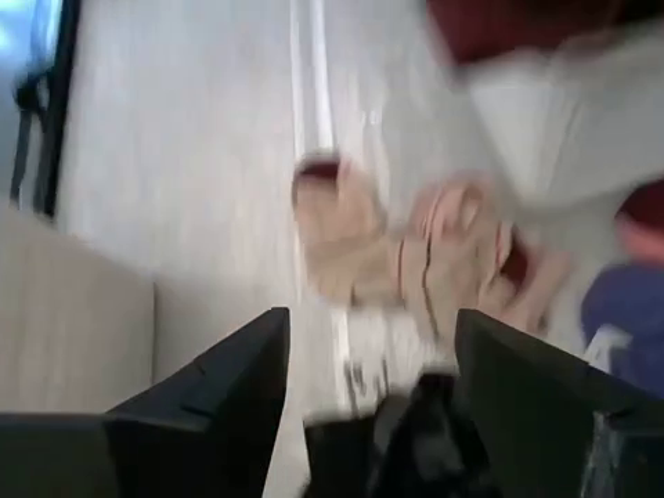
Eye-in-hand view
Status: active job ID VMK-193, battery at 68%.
### Less than 200 mm from the camera: is that where the spot at column 69, row 240 is? Answer yes or no.
No.

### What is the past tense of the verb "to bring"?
The past tense of "to bring" is "brought".

### Which is farther away in this picture, the spot at column 318, row 38 or the spot at column 477, row 280?
The spot at column 318, row 38.

### Is the camera closer to the point @ column 418, row 429 than to the spot at column 298, row 26? Answer yes or no.
Yes.

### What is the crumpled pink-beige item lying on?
a pale, smooth surface

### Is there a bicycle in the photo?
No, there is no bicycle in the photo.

### Could you estimate how far the pink-beige garment @ column 428, row 256 is from the camera in mm?
315 mm.

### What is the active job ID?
The active job ID is VMK-193.

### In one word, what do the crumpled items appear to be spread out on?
Floor

